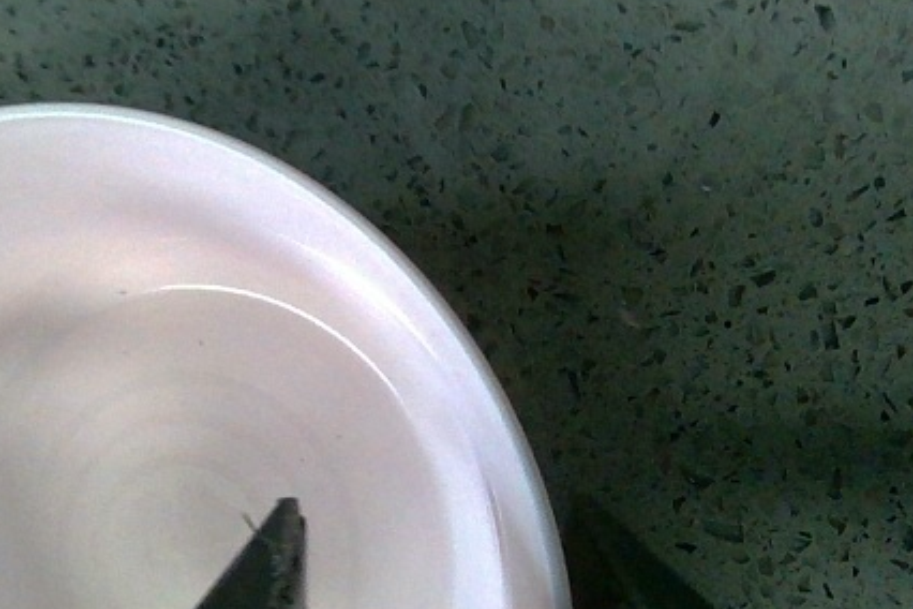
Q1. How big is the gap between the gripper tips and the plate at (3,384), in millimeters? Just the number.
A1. 77

